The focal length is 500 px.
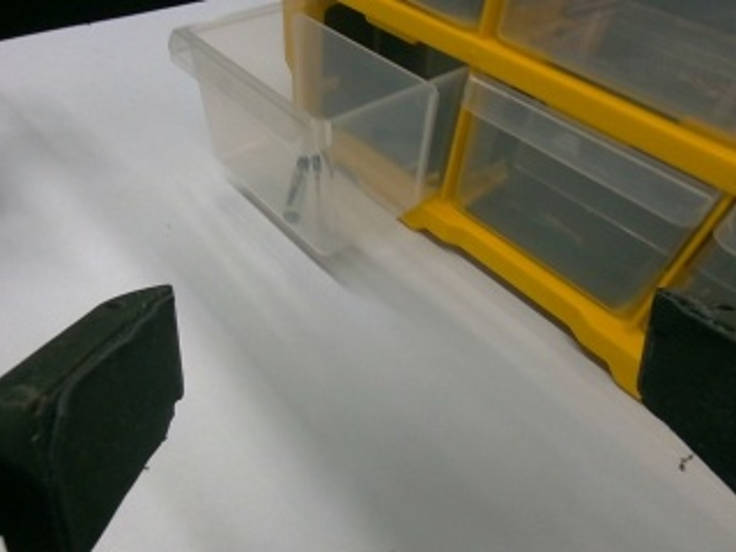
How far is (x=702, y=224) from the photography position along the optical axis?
0.190m

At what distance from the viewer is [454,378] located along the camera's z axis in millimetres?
244

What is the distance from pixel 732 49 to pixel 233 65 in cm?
19.4

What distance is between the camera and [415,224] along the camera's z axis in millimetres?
308

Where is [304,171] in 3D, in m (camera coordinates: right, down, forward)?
(-0.029, -0.047, 0.226)

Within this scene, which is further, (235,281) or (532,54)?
(235,281)

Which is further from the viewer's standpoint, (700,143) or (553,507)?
(553,507)

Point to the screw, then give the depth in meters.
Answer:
(300, 185), 0.240 meters

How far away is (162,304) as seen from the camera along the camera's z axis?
82 millimetres

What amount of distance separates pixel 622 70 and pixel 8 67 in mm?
472

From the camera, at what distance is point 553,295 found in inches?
10.03

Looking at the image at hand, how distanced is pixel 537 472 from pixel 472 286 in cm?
10.7

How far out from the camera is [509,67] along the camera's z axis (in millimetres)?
220

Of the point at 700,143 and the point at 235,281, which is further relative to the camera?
the point at 235,281

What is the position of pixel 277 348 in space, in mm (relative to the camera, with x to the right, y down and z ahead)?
(-45, 36, 248)

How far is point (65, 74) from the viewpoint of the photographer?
41.9 centimetres

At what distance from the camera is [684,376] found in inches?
3.30

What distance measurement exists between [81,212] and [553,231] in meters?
0.274
